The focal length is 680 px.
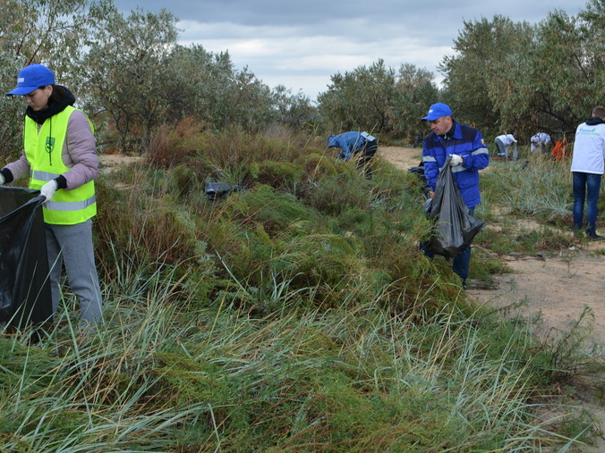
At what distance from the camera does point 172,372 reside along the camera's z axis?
9.63ft

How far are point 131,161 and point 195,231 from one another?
6584 mm

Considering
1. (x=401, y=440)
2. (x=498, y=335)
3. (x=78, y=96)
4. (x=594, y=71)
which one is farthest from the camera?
(x=594, y=71)

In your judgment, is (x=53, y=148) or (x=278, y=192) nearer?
(x=53, y=148)

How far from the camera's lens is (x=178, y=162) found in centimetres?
956

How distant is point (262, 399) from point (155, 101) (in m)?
14.1

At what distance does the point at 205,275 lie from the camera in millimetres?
4497

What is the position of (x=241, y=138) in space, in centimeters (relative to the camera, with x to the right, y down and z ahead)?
(-86, -124, 944)

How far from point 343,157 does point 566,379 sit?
672 cm

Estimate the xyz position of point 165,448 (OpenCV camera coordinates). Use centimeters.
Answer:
(-52, 83, 259)

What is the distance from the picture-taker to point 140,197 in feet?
17.5

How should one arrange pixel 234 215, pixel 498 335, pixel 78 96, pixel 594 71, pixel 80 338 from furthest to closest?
pixel 594 71
pixel 78 96
pixel 234 215
pixel 498 335
pixel 80 338

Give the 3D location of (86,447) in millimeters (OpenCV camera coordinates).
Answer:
(-755, 771, 2419)

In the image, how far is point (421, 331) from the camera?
14.6ft

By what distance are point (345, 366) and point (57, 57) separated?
722 centimetres

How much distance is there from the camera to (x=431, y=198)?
5.87 m

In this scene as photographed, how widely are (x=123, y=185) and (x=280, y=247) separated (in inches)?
103

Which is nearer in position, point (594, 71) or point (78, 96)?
point (78, 96)

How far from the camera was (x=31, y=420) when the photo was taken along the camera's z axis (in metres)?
2.51

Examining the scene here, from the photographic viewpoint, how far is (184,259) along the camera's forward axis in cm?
464

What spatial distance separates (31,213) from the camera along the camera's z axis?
11.4ft

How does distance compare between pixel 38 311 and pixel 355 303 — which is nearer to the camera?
pixel 38 311

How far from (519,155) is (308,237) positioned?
1485cm
